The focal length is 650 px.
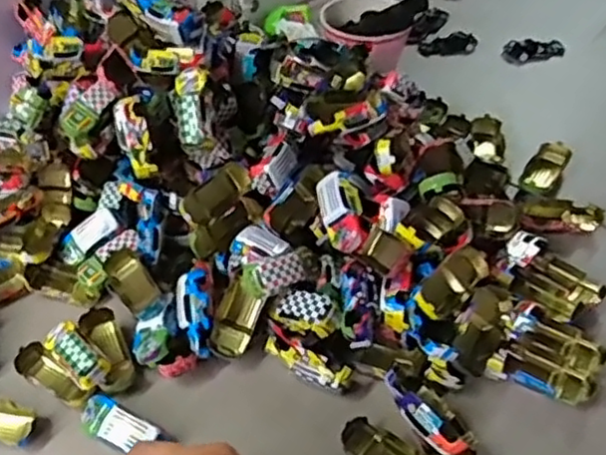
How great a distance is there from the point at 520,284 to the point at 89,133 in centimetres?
35.0

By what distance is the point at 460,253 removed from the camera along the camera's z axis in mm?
487

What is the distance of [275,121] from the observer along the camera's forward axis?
53.7 cm

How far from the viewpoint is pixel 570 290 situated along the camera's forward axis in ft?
1.74

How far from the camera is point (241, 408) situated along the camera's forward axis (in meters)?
0.44

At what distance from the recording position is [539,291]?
1.709 ft

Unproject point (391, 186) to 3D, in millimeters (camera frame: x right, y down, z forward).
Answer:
(64, -31, 517)

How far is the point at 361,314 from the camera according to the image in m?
0.45

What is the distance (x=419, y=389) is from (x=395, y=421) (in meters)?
0.03

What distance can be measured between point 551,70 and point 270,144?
36.8 centimetres

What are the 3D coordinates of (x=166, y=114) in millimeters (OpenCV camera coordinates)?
(-112, -92, 526)

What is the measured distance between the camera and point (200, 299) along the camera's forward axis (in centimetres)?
46.0

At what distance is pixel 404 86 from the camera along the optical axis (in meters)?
0.55

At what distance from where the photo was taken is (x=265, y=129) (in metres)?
0.55

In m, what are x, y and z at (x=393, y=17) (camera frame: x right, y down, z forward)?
(0.084, -0.206, 0.674)

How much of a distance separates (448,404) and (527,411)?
0.06 m

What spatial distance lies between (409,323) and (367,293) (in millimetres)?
33
